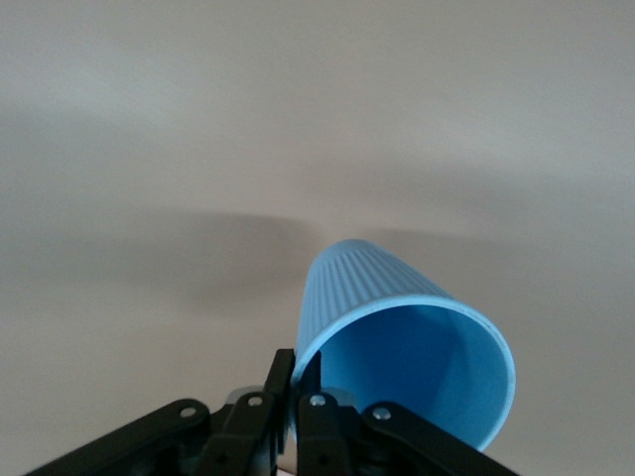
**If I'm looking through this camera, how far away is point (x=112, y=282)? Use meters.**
0.286 m.

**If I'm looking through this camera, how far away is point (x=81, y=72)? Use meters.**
0.249 m.

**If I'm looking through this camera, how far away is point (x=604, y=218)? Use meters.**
0.297 m.

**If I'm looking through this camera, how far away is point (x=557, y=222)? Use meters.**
0.296 m.

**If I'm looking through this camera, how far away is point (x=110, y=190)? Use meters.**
0.269 m.

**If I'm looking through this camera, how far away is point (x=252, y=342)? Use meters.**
0.306 m.

